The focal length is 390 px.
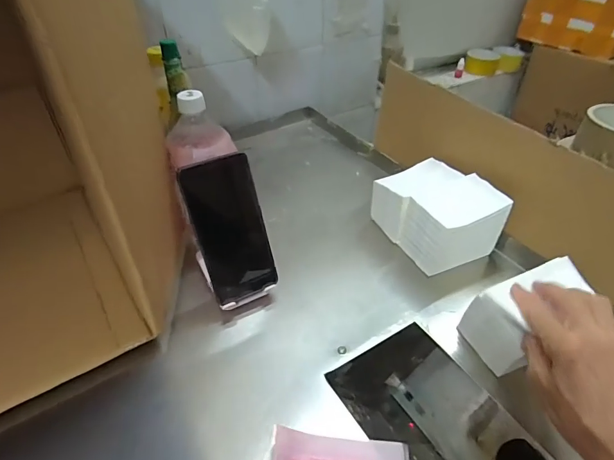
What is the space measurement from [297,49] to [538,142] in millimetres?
499

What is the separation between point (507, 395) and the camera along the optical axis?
15.26 inches

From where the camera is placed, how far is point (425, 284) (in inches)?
19.54

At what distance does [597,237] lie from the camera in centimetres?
42.3

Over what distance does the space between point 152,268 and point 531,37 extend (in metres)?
1.20

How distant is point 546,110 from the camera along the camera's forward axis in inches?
45.67

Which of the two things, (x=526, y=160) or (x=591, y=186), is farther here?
(x=526, y=160)

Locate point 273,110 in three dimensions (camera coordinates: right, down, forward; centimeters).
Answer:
(-6.8, -24.0, 79.5)

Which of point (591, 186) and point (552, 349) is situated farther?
point (591, 186)

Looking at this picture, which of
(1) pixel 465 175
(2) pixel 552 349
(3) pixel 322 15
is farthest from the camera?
(3) pixel 322 15

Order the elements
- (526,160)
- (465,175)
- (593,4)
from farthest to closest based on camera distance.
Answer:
(593,4)
(465,175)
(526,160)

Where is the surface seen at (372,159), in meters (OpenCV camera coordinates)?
(0.116, -0.125, 0.698)

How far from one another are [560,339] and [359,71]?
2.328 feet

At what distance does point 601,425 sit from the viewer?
271 millimetres

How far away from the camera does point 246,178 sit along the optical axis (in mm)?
429

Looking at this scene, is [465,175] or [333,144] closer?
[465,175]

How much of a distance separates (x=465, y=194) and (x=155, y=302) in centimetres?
37.7

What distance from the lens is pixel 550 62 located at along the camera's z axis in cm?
108.7

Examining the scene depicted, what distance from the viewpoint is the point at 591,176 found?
15.86 inches

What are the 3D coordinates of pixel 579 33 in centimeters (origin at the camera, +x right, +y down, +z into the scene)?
(68.9, -49.8, 99.9)

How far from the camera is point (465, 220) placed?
44.9cm

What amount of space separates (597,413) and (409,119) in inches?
17.06

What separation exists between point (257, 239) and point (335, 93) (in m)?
0.53
